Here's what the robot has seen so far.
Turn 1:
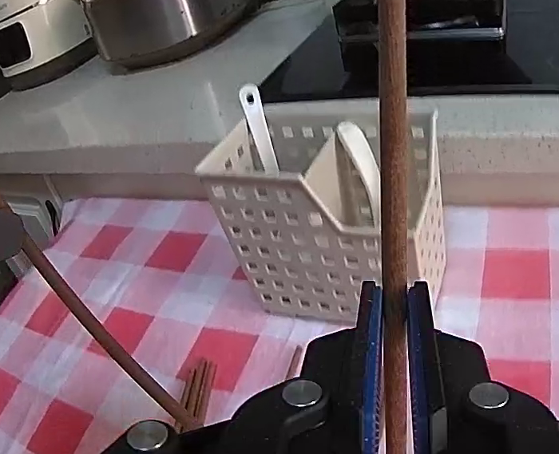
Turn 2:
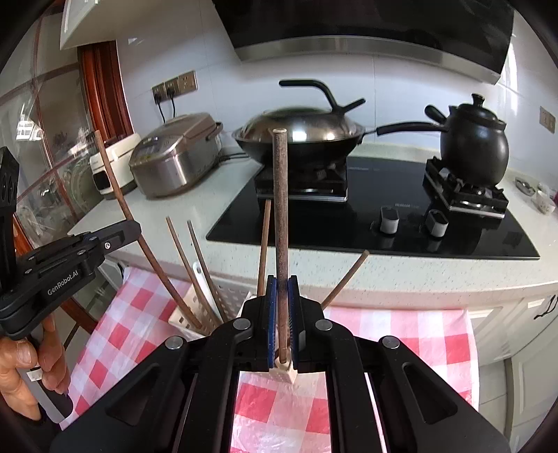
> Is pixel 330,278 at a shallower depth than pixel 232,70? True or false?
true
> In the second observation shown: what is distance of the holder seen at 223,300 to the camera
28.4 cm
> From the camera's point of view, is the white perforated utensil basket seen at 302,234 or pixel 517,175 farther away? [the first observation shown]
pixel 517,175
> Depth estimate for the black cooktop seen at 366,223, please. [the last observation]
39.4 cm
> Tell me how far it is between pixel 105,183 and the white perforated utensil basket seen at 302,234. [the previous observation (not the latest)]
40.5 cm
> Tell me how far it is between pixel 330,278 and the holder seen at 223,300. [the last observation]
15.8 cm
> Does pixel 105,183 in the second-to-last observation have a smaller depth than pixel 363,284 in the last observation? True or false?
false
